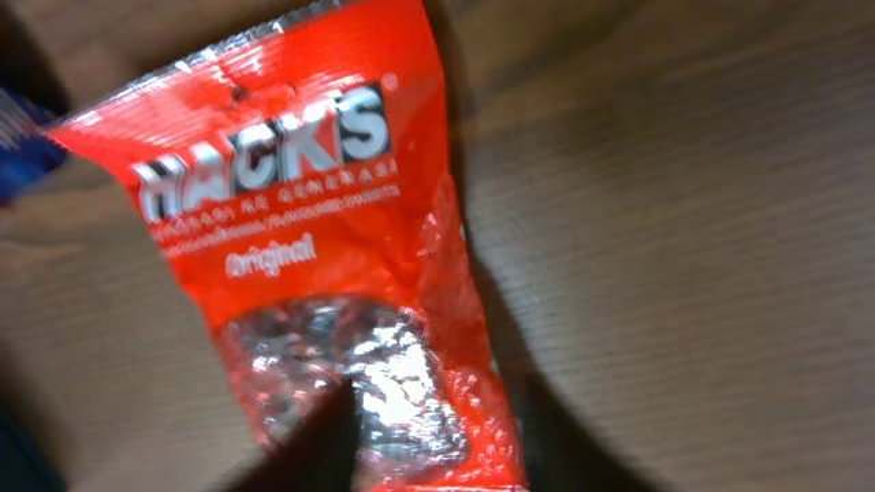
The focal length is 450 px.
If the photo were rotated a quarter turn counterclockwise, would the blue snack packet near <32, 156> end up nearer the bottom or top?
bottom
Which side edge of the image, left or right, would the blue snack packet near <32, 156> reach first if pushed sideways along the shortest route out?
left
